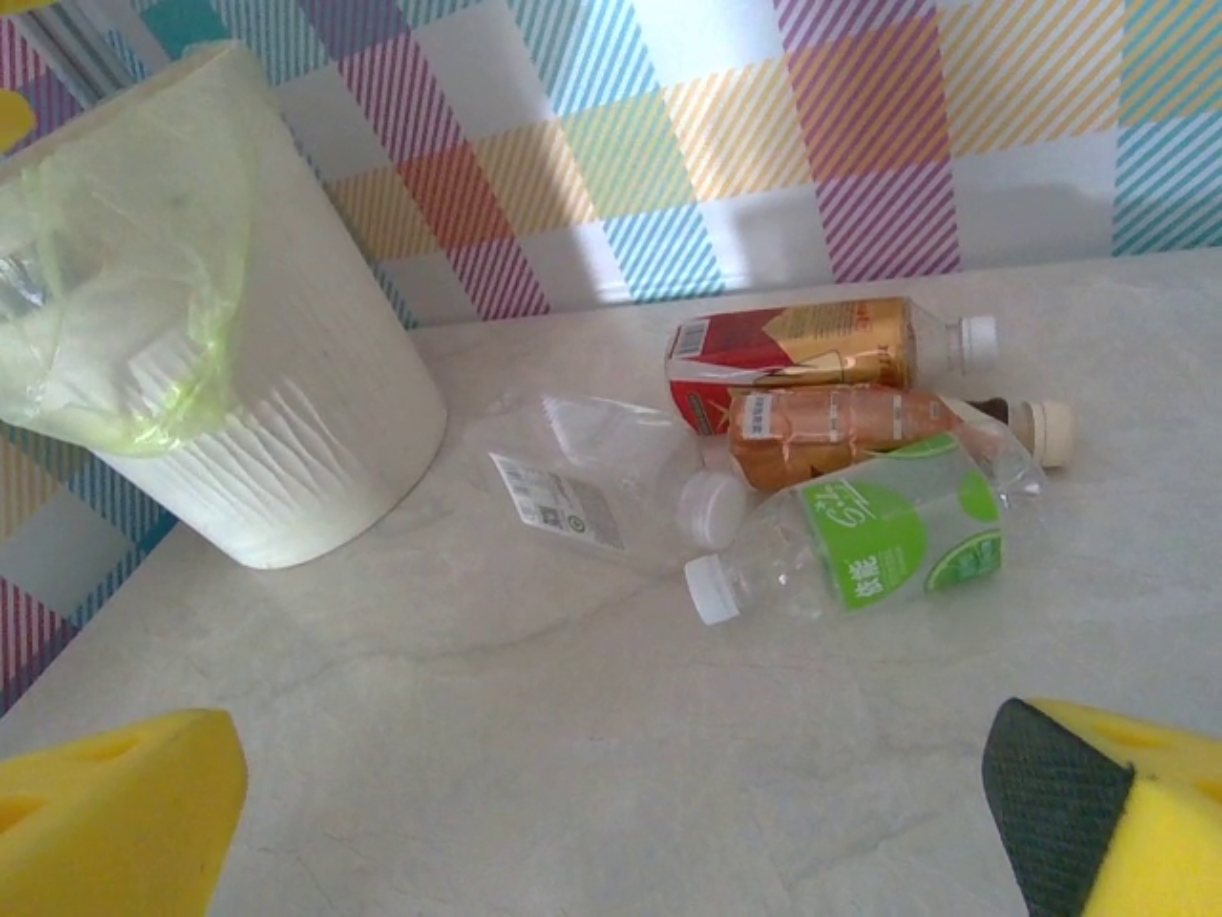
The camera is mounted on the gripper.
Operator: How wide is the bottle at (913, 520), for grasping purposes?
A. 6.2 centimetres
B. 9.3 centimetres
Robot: A
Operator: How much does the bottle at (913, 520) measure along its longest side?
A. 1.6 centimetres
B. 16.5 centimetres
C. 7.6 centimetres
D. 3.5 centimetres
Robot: B
